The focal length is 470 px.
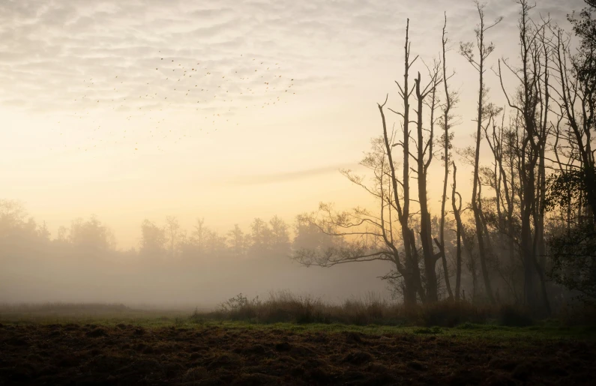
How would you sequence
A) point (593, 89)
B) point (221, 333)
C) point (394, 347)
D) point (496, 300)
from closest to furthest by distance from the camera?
point (394, 347), point (221, 333), point (593, 89), point (496, 300)

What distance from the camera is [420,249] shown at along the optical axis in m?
32.3

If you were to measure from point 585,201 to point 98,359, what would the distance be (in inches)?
633

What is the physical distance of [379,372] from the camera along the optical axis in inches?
358

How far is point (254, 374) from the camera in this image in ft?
29.1

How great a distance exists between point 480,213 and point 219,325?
22.6 m

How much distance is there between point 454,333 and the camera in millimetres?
14867

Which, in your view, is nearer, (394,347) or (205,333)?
(394,347)

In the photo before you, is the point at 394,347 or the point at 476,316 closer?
the point at 394,347

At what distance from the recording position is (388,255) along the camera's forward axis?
33281 millimetres

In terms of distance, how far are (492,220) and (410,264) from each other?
5.76 meters

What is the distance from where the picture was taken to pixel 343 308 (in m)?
21.7

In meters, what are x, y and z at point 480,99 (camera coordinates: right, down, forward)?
(11.60, -5.94, 29.53)

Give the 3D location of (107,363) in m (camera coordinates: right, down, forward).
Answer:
(-3.79, 3.41, 9.28)

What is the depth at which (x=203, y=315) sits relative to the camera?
23031 millimetres

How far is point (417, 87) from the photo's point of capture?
26703 mm

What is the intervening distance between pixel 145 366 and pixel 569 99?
24.7 meters

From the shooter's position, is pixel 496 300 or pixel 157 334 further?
pixel 496 300

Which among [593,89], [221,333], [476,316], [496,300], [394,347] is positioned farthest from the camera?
[496,300]

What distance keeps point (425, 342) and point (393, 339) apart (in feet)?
2.85

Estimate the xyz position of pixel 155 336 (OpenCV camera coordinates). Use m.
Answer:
(-3.97, 3.99, 12.97)

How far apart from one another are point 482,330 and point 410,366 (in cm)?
763

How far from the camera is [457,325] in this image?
17906mm
